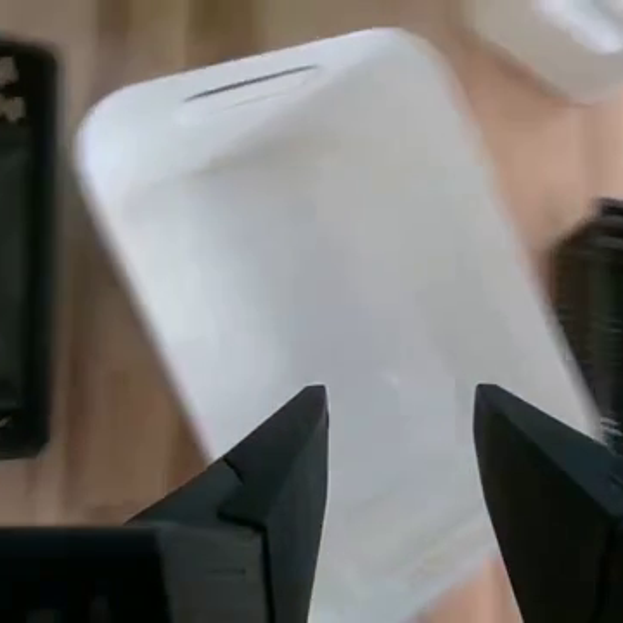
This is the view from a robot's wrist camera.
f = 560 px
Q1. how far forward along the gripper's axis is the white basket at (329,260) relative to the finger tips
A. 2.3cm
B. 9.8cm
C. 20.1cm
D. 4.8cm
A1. C

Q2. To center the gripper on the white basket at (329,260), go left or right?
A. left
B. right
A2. A

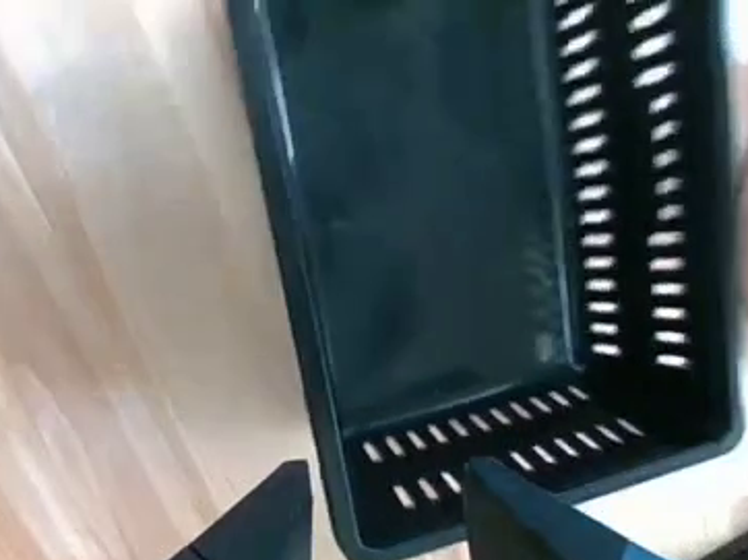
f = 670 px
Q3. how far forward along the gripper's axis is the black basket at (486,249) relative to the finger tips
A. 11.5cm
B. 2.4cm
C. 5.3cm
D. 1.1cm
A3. A

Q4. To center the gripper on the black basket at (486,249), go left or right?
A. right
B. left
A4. A

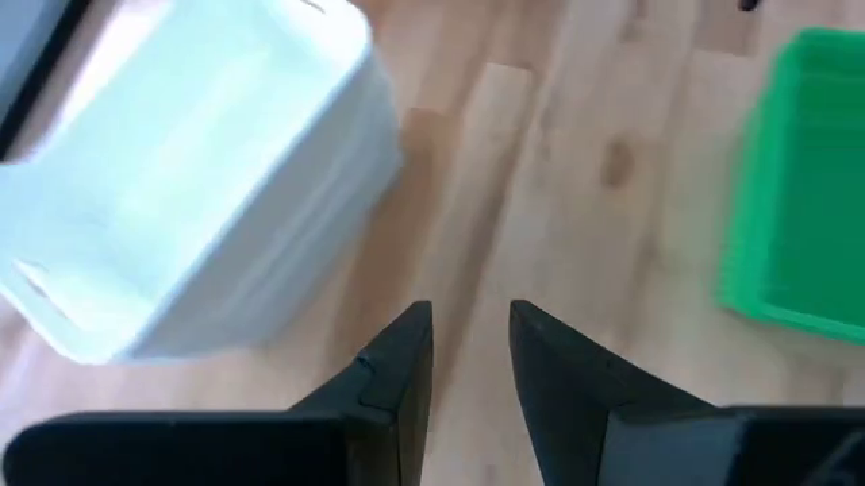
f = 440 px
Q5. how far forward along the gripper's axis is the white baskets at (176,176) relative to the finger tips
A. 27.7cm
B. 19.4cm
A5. B

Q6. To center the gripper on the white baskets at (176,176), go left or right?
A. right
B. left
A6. B

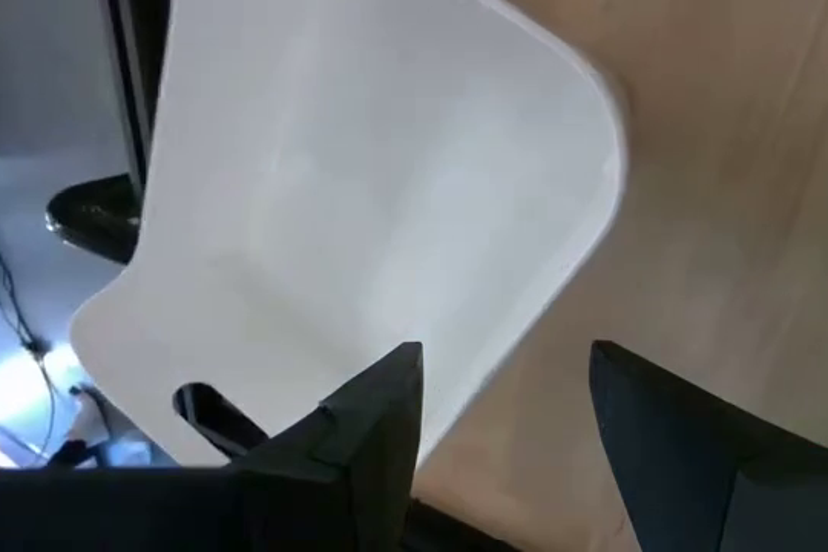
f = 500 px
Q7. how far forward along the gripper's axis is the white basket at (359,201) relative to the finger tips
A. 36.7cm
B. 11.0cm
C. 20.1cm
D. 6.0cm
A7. B

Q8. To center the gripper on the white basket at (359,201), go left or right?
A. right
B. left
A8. B

